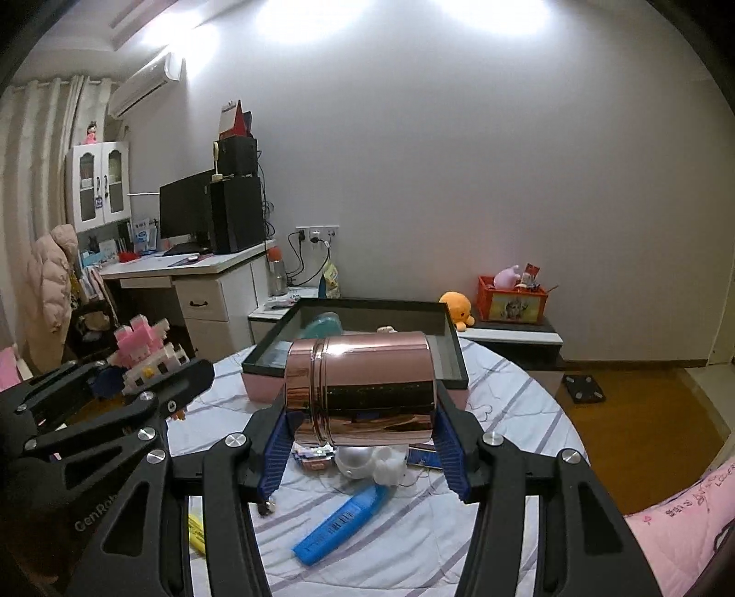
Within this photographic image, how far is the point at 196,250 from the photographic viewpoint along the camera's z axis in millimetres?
1340

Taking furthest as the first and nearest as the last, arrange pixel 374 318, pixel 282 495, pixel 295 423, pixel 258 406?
pixel 374 318 > pixel 258 406 > pixel 282 495 > pixel 295 423

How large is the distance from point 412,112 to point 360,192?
49.9 cm

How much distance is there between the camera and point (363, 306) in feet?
1.717

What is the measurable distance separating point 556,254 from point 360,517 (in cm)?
154.3

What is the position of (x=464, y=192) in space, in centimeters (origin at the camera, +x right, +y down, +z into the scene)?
(50.2, -59.4, 122.0)

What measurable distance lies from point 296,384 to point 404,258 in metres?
1.383

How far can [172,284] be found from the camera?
3.682ft

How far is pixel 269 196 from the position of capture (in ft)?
4.657

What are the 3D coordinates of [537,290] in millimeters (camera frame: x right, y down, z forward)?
(864, -124, 1197)

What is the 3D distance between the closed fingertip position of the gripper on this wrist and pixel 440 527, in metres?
0.170

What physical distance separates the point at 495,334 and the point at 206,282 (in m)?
1.249

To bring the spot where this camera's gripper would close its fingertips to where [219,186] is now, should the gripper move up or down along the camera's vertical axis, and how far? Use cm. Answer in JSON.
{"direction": "up", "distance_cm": 63.2}

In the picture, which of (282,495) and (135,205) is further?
(135,205)

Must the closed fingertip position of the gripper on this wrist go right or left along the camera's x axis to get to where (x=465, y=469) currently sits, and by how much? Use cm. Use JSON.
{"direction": "right", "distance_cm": 2.7}

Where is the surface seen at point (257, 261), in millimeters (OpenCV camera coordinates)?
(-520, -269, 1340)

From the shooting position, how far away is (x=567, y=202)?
1100 mm

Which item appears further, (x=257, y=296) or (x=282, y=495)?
(x=257, y=296)

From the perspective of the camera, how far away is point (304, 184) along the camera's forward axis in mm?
1360

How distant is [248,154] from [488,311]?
1394 mm

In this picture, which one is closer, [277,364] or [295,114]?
[277,364]

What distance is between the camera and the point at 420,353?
0.096 meters

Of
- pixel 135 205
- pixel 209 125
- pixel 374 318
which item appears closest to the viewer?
pixel 374 318

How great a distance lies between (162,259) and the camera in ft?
4.395

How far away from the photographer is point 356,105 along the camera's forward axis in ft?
3.726

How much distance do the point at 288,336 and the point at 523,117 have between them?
1474 millimetres

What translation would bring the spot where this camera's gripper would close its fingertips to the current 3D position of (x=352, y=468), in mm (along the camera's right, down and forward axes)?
(-9, 102, 101)
